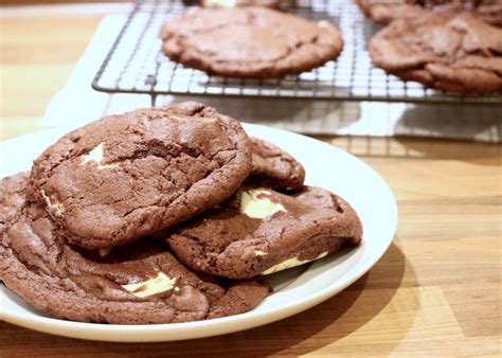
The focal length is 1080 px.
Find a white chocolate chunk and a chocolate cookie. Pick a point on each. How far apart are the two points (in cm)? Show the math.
White chocolate chunk: pixel (290, 264), depth ≈ 44.6 cm
Chocolate cookie: pixel (139, 173), depth ≈ 44.5 cm
Gap in the image plane ≈ 7.3 cm
Depth gap = 44.6 - 44.5 = 0.1 cm
Straight-line distance = sqrt(gap in the image plane^2 + depth gap^2) = sqrt(7.3^2 + 0.1^2) = 7.3 cm
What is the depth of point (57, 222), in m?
0.440
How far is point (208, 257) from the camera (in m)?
0.428
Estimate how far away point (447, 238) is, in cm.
51.8
